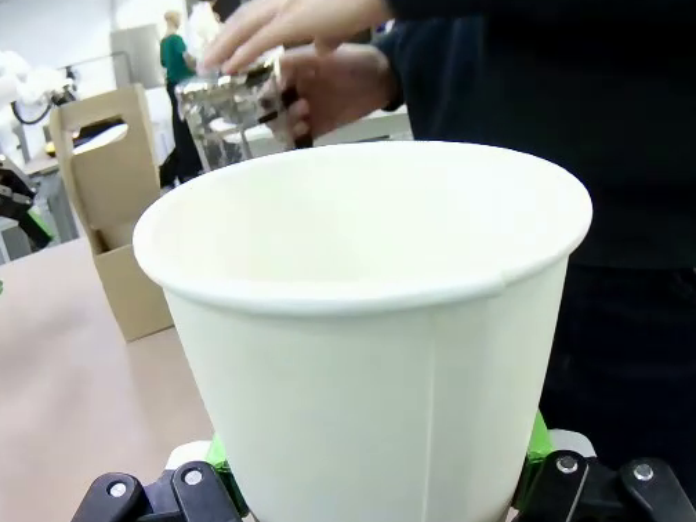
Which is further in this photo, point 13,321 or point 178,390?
point 13,321

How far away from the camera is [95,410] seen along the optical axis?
0.352 metres

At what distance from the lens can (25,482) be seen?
0.913ft

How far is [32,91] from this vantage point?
1743mm

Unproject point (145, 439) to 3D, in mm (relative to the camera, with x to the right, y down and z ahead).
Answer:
(-143, 125, 319)

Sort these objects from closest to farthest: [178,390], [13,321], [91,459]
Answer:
[91,459], [178,390], [13,321]

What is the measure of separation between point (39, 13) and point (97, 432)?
619.5 cm

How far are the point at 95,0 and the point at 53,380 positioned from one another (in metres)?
6.112

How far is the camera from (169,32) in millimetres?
4186

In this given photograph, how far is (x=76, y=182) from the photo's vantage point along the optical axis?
44.5 cm

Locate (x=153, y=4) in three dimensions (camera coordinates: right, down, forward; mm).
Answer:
(-2353, -3092, 5226)

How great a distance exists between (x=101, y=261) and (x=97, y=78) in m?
5.877

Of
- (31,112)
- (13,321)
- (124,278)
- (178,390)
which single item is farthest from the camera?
(31,112)

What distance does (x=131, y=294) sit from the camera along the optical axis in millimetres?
433

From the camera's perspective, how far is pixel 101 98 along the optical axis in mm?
437

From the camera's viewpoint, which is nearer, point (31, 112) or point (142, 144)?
point (142, 144)

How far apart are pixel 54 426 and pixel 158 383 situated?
0.095 m

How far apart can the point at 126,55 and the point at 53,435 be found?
19.601 ft

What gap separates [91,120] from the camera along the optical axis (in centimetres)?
44.2

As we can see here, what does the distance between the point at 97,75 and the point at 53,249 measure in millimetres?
5489

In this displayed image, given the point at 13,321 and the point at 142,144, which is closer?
the point at 142,144

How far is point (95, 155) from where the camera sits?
1.468 ft

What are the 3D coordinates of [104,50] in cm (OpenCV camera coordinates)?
(-287.9, -248.2, 509.7)
